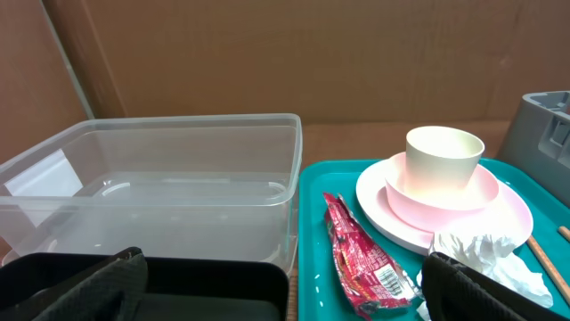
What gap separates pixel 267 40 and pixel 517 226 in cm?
47.4

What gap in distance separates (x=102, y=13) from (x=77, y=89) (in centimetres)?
20.6

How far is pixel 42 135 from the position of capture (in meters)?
0.591

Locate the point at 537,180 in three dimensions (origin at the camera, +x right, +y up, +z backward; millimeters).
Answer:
(324, -25, -369)

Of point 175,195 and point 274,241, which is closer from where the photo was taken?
point 274,241

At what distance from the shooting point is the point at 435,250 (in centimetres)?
26.6

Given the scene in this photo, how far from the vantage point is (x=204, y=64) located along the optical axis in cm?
58.8

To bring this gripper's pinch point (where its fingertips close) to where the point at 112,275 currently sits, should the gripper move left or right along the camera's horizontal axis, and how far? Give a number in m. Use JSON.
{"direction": "left", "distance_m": 0.046}

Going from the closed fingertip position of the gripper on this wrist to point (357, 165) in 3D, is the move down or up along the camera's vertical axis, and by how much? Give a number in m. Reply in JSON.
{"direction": "up", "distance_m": 0.028}

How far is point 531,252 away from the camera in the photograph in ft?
0.941

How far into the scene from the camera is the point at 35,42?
564mm

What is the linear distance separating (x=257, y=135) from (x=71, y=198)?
0.705 ft

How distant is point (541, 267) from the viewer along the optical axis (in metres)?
0.272

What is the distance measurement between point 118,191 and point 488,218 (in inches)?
18.95

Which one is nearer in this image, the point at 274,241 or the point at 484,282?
the point at 484,282

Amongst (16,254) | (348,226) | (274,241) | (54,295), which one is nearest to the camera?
(54,295)

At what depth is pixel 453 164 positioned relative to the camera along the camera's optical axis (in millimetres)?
282

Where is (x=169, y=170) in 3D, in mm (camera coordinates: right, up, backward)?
(-179, -15, -443)

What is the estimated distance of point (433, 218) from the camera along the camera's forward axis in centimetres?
29.0

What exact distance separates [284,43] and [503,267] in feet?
1.557

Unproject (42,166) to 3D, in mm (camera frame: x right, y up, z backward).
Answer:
(-291, -6, -342)

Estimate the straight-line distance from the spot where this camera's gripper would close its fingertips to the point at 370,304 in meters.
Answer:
0.175

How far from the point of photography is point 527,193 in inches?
14.35

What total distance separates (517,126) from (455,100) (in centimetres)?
17.9

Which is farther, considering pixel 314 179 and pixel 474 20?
pixel 474 20

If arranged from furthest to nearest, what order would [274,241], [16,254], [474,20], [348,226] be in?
[474,20] > [16,254] > [348,226] > [274,241]

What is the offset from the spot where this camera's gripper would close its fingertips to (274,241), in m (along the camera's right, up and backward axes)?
(-0.010, -0.042, -0.181)
